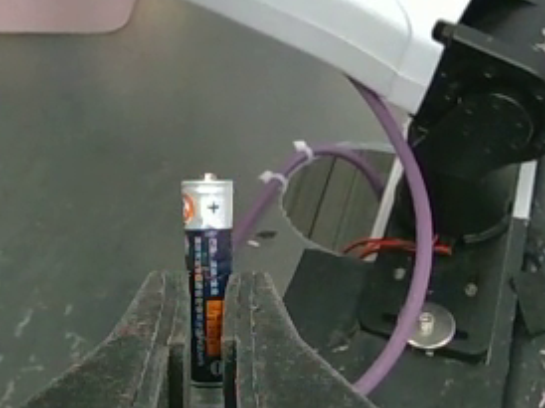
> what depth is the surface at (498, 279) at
43.8 cm
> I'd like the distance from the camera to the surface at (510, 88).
36.2 cm
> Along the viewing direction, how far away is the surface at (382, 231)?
47.1 cm
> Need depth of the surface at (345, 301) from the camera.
43.4 cm
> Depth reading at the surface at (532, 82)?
35.5 cm
